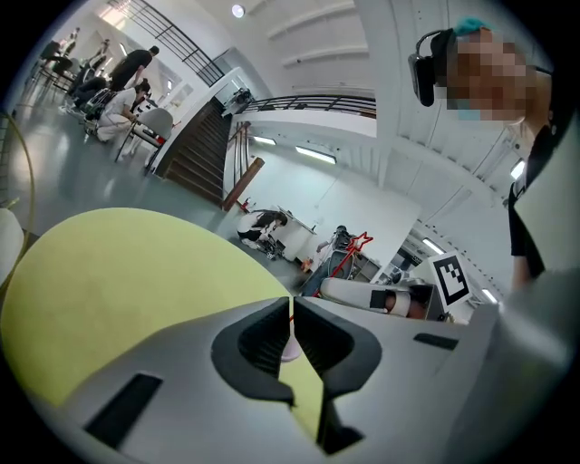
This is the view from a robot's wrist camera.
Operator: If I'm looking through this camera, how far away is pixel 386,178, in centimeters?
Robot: 224.3 centimeters.
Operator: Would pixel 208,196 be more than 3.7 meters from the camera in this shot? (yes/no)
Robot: No.
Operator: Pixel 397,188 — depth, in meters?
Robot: 2.243 meters.
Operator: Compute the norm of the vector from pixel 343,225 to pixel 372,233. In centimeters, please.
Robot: 57.0 centimeters.
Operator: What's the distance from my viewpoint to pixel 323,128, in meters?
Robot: 1.977 meters.
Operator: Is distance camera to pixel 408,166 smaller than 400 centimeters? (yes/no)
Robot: Yes.
